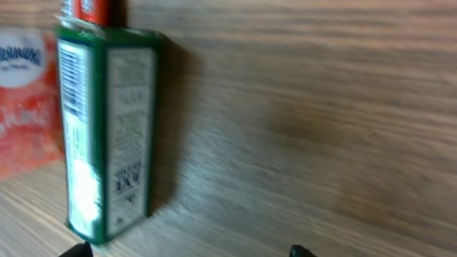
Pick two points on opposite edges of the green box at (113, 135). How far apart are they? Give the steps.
Real size ≈ 3.7 cm
Edges: (64, 131), (151, 138)
Size in pixels = √((151 - 64)² + (138 - 131)²) = 87 px
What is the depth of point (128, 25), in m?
0.13
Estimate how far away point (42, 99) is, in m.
0.16
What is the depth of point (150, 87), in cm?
12.8
